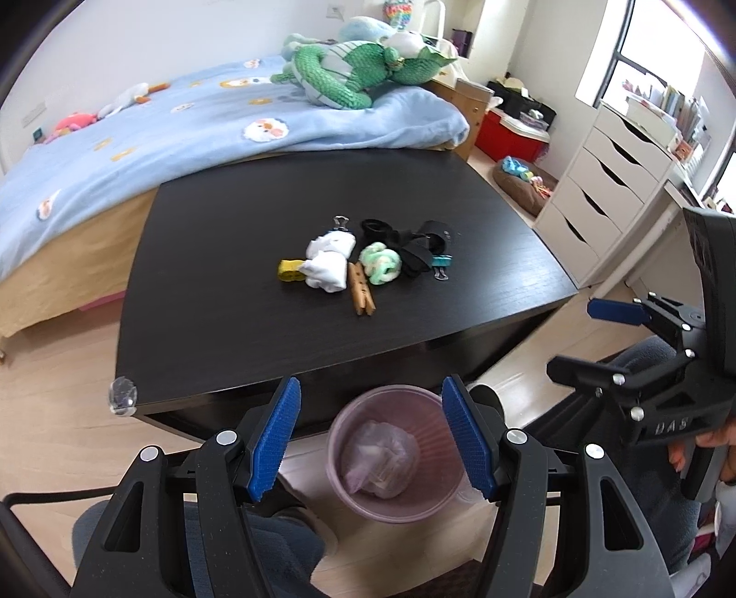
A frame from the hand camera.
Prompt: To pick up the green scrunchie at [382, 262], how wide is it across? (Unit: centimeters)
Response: 3.8 cm or so.

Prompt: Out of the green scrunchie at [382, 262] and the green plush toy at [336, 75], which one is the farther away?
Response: It's the green plush toy.

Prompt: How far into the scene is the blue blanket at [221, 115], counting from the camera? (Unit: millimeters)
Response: Roughly 488 mm from the viewpoint.

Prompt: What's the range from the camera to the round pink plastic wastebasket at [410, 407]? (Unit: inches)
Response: Depth: 18.4 in.

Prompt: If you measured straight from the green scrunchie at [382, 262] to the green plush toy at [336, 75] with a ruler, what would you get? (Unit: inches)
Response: Roughly 19.0 in.

